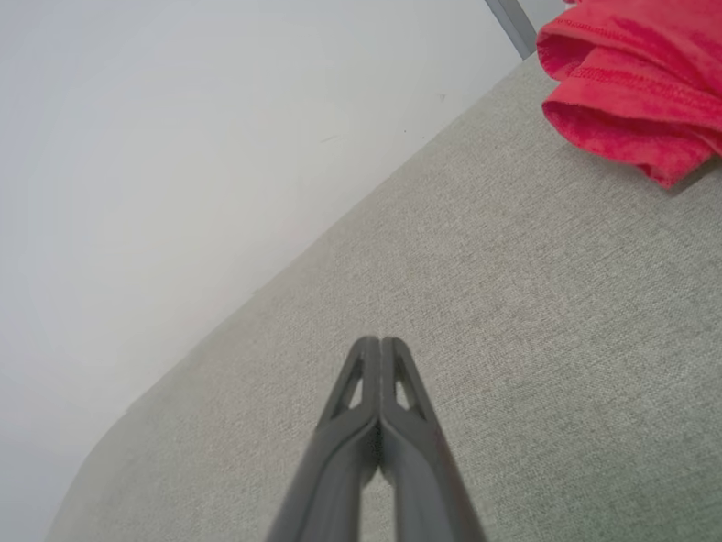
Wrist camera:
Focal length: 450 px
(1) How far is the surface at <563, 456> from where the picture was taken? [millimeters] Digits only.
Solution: 152
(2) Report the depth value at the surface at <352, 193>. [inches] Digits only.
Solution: 26.4
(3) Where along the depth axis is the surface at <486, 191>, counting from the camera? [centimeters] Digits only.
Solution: 27.2
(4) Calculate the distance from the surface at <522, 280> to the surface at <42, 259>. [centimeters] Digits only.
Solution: 73.3
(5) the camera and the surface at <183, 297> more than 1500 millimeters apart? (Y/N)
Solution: N
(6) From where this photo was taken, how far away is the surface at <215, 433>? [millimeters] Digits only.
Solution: 322
